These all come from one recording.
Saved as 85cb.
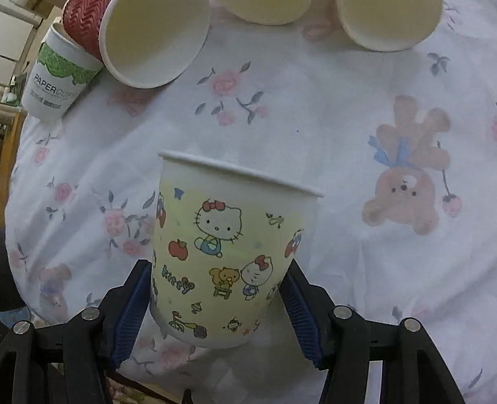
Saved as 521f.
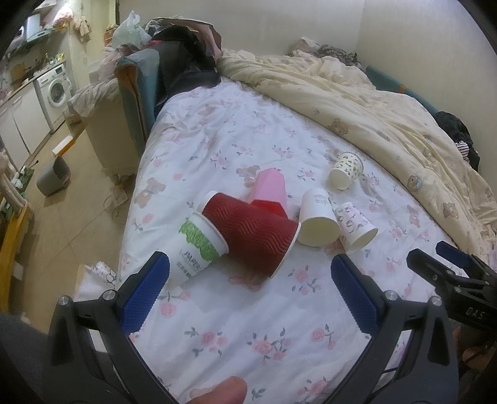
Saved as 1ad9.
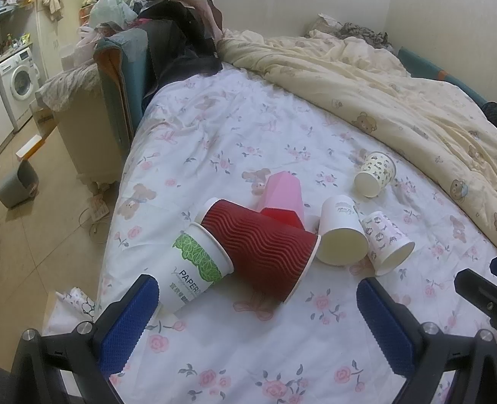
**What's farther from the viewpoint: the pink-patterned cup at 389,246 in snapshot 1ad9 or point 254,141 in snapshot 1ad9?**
Point 254,141 in snapshot 1ad9.

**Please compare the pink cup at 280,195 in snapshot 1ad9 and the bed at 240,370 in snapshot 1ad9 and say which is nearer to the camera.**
The bed.

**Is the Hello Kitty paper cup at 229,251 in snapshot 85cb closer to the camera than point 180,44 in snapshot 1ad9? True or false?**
True.

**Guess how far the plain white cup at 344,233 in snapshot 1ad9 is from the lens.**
26.0 centimeters.

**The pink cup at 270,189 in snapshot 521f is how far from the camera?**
29.5 centimeters.

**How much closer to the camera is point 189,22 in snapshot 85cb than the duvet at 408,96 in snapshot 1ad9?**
53.9 centimeters.

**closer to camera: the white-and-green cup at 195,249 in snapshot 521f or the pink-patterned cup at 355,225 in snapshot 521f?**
The white-and-green cup.

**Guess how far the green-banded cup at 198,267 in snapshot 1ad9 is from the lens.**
21.8 centimeters.

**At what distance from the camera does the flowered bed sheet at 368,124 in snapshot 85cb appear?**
12.4 centimeters.

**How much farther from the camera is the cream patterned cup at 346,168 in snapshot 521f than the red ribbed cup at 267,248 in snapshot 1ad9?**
14.4 centimeters.

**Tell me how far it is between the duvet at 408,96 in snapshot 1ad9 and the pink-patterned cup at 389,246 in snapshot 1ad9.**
77.4 centimeters.

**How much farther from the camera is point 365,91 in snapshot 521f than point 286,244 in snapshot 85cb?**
66.4 centimeters.

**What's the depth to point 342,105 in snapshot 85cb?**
13.0 centimeters.

